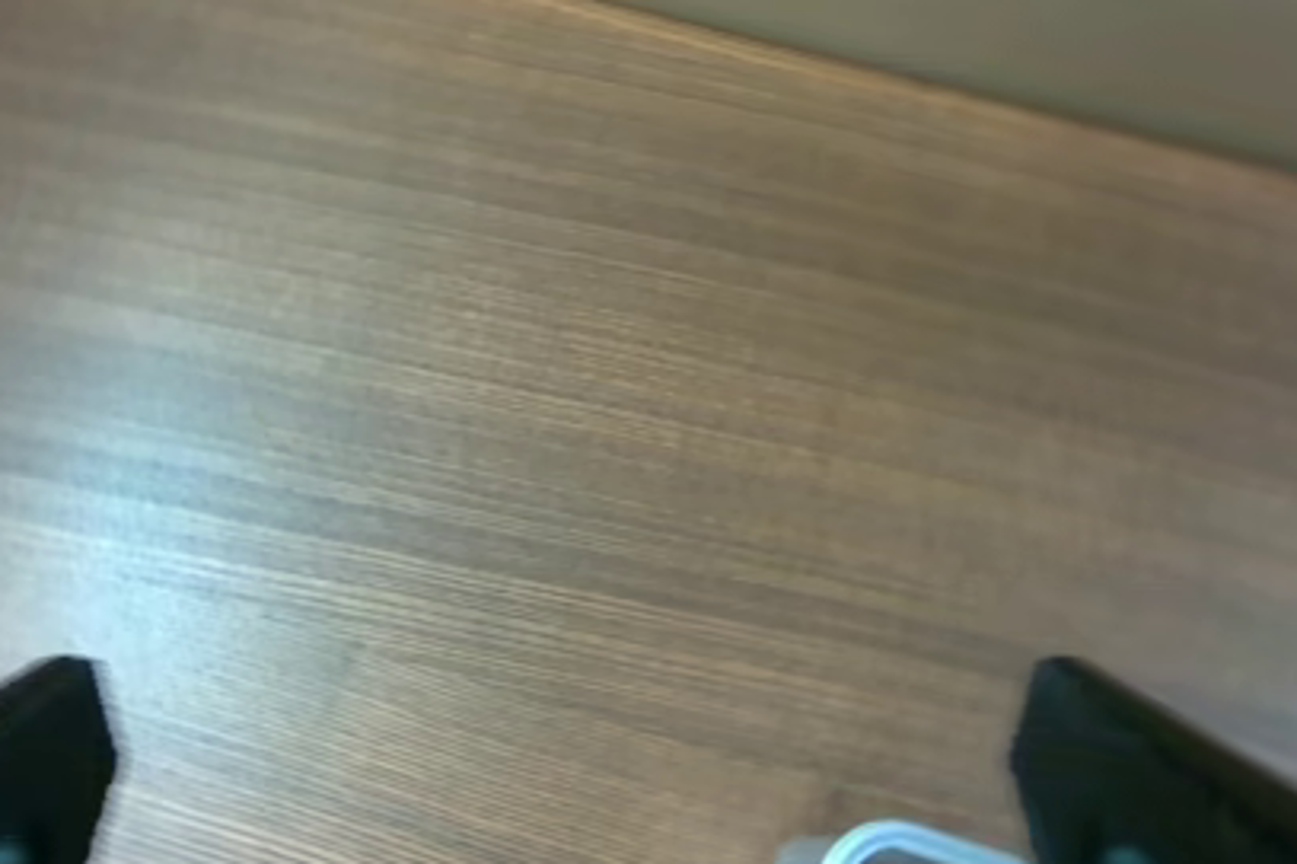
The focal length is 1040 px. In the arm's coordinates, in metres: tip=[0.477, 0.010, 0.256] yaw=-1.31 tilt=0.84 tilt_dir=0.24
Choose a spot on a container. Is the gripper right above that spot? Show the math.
Container: pixel (893, 859)
Where the gripper would land: (551, 748)
Offset right in the image: about 0.083 m
Offset up in the image: about -0.026 m
Image right, in the arm's axes = (cos(yaw), sin(yaw)) = (cos(-1.31), sin(-1.31)) = (0.258, -0.966)
Image up, in the arm's axes = (-sin(yaw), cos(yaw)) = (0.966, 0.258)
Move = offset right * image right + offset up * image up = 0.083 * (0.258, -0.966) + (-0.026) * (0.966, 0.258) = (-0.004, -0.087) m
Target = tip + move = (0.477, 0.010) + (-0.004, -0.087) = (0.473, -0.077) m
Length of the move = sqrt((-0.004)^2 + (-0.087)^2) = 0.087 m
Lined up (within 0.02 m)? 0.087 >= 0.02, so no
